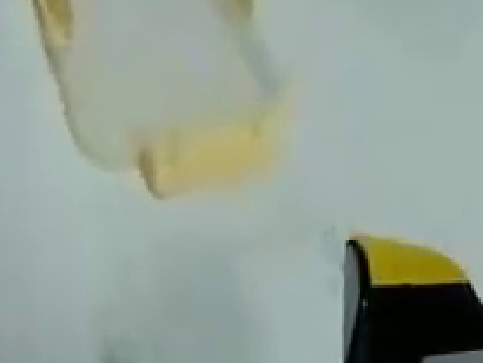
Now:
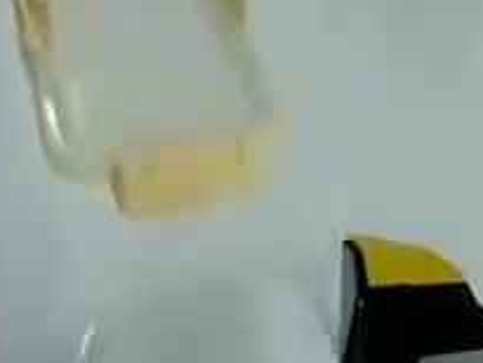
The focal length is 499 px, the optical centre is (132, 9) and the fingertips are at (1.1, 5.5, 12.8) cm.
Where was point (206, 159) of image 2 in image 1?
[227, 142]
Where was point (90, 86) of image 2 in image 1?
[110, 78]
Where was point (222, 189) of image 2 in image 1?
[242, 170]
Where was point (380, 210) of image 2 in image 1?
[388, 188]
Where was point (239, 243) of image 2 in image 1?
[261, 221]
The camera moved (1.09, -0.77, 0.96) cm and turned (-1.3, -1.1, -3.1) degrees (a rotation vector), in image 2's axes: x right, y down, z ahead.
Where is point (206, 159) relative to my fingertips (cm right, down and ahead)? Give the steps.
Match in image 1: (227, 142)
Lens distortion: too large to triangulate
Estimated depth ≈ 20.3 cm
Right of the camera ≈ 3.2 cm
Down from the camera ≈ 6.4 cm
Offset = (right, down, depth) − fingertips = (3.2, 6.4, 20.3) − (1.1, 5.5, 12.8) = (2.1, 0.9, 7.5) cm
Would closing now pinch that exact spot? no
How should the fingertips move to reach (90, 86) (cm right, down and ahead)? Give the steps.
Match in image 1: (110, 78)
Lens distortion: small
Without the rotation = (110, 78) rotated by (1.3, 1.1, 3.1) degrees = (116, 65)
Disparity in x = 116 − 90 = 26 px
Pixels from centre = 116 − 132 = -16 px
Depth = (focal length × move right − pixels from centre × move ahead) ÷ disparity = (499 × 1.09 − (-16) × 0.96) ÷ 26 = (543.91 − (-15.36)) ÷ 26 = 559.27 ÷ 26 = 21.5 cm
Right of the camera = (x − centre x) × depth ÷ focal length = (90 − 132) × 21.5 ÷ 499 = -1.8 cm
Down from the camera = (y − centre y) × depth ÷ focal length = (86 − 9) × 21.5 ÷ 499 = 3.3 cm
Offset = (right, down, depth) − fingertips = (-1.8, 3.3, 21.5) − (1.1, 5.5, 12.8) = (-2.9, -2.2, 8.7) cm
Would closing now pinch that exact spot? no
